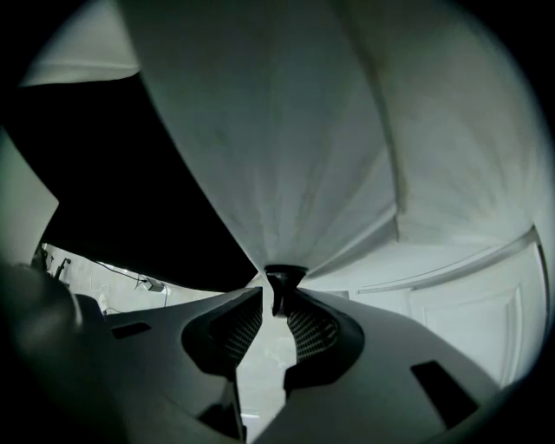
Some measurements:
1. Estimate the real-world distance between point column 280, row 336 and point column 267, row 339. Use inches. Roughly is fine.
2in
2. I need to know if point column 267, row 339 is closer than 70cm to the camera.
yes
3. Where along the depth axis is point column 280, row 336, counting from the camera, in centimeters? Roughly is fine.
46cm
